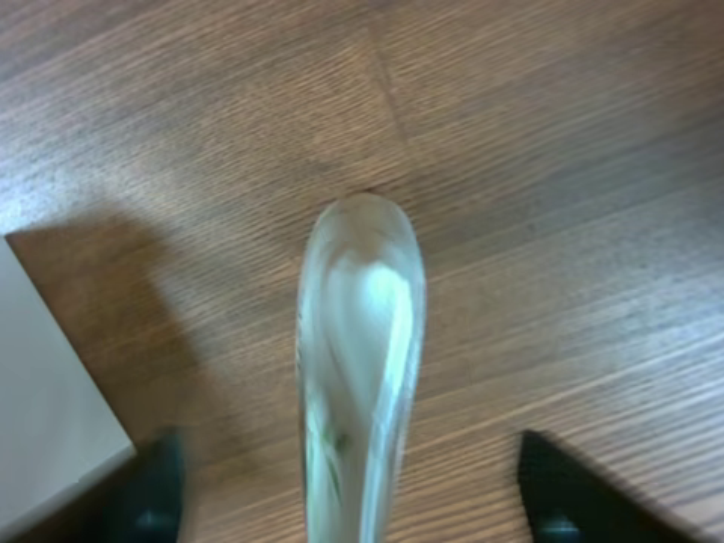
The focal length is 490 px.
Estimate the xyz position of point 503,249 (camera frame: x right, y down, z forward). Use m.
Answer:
(0.075, -0.012, 0.259)

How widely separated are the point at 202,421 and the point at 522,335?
0.192m

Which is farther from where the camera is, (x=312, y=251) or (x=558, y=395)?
(x=558, y=395)

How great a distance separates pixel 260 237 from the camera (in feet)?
0.850

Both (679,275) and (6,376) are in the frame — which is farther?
(679,275)

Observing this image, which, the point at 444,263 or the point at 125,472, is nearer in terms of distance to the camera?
the point at 125,472

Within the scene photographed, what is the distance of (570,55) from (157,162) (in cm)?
21.1

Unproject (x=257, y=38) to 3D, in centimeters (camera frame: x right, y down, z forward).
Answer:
(-5.0, -11.2, 23.3)

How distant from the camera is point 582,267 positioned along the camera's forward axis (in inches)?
10.28

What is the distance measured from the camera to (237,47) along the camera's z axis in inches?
9.23

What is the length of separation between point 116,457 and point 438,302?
0.663ft

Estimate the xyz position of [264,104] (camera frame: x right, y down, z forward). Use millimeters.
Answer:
(-48, -82, 241)

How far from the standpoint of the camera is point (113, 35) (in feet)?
0.766

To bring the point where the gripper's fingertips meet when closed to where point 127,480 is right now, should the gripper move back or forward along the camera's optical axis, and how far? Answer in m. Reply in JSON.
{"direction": "back", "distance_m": 0.024}

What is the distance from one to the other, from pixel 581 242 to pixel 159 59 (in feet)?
0.763

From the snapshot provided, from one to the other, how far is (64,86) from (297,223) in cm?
13.3

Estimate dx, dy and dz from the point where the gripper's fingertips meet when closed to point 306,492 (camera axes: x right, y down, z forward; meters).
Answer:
(-0.034, 0.101, 0.204)

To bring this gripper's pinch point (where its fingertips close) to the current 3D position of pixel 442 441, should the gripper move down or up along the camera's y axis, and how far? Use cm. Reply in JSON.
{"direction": "down", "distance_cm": 6.6}

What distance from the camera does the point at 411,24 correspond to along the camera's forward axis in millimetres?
231

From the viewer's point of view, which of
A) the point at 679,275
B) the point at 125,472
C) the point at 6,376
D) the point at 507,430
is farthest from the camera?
the point at 507,430

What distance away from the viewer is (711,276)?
0.262 meters

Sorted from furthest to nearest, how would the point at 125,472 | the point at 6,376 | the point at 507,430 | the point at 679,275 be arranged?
the point at 507,430 > the point at 679,275 > the point at 6,376 > the point at 125,472

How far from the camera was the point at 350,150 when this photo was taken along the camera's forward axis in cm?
24.6

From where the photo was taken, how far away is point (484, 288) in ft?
0.869

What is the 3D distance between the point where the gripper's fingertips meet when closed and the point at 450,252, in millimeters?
177

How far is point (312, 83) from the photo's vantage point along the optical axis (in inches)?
9.38

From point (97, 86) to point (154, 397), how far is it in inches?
6.74
